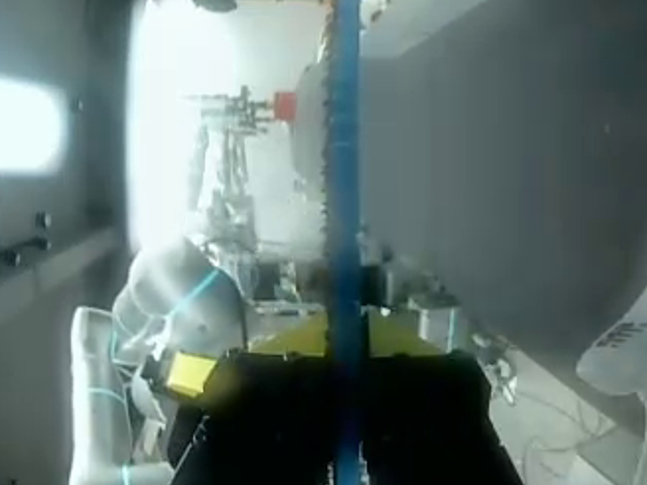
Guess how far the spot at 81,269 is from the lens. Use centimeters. 391.3 centimeters.
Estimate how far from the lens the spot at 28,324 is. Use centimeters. 297.8 centimeters.
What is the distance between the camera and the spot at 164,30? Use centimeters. 422.2 centimeters.
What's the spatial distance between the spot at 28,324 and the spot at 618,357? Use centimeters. 401.0 centimeters.
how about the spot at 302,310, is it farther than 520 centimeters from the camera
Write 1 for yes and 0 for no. 0
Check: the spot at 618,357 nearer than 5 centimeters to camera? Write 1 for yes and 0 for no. 0
